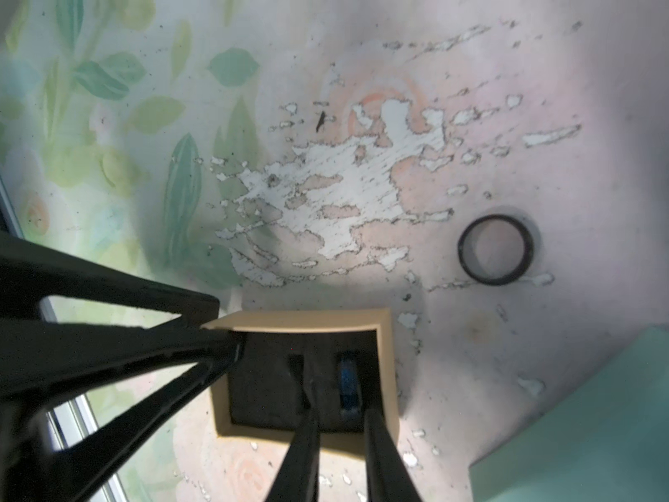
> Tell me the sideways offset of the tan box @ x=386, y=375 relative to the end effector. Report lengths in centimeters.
Right 1.9 cm.
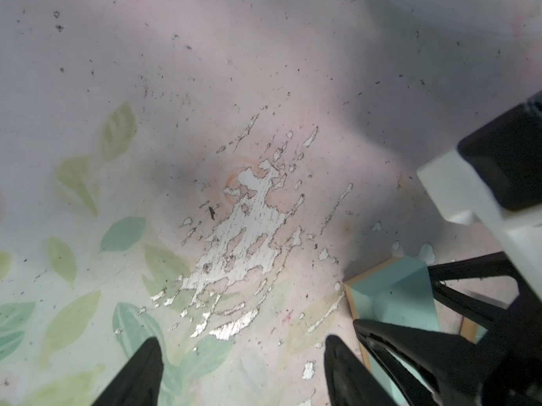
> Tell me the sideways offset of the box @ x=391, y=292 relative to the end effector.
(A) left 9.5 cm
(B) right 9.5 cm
B
